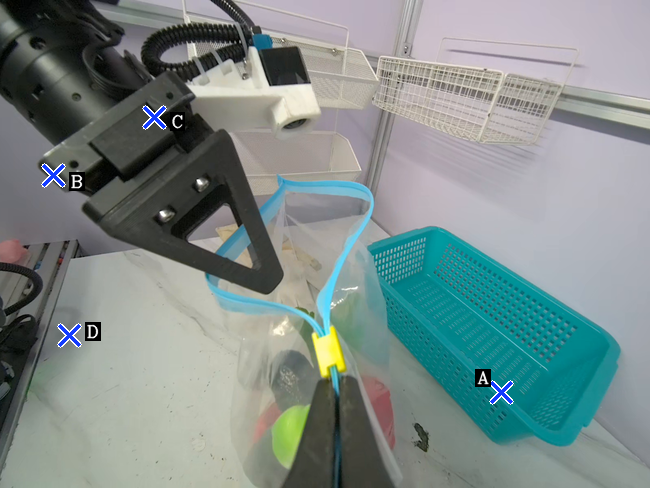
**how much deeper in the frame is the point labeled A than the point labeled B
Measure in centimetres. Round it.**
21 cm

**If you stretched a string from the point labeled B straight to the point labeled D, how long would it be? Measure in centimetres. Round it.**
44 cm

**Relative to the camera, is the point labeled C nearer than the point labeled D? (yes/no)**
yes

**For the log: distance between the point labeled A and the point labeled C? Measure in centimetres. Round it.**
40 cm

